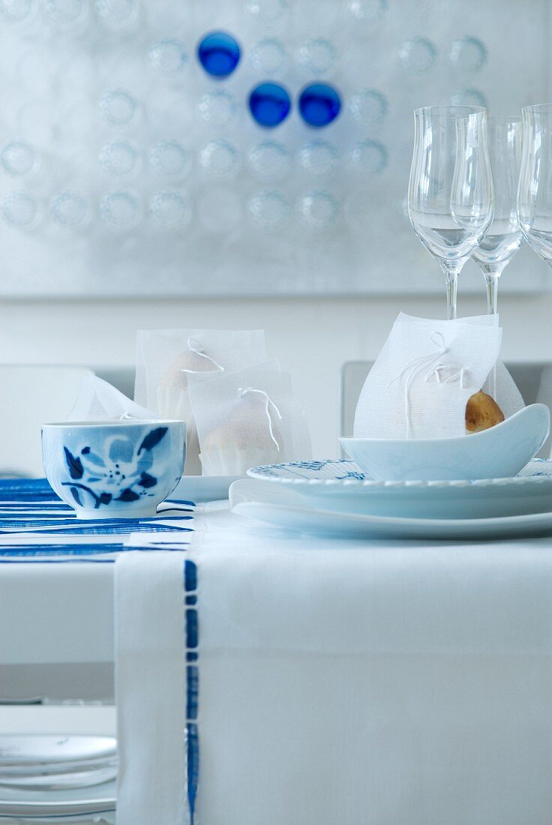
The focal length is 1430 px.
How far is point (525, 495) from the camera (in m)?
0.873
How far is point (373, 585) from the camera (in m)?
0.770
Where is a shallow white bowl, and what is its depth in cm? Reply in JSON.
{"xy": [454, 452], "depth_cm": 88.5}
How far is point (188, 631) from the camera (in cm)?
76.7
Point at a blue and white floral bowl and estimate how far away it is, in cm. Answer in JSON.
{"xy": [113, 464], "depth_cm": 96.1}
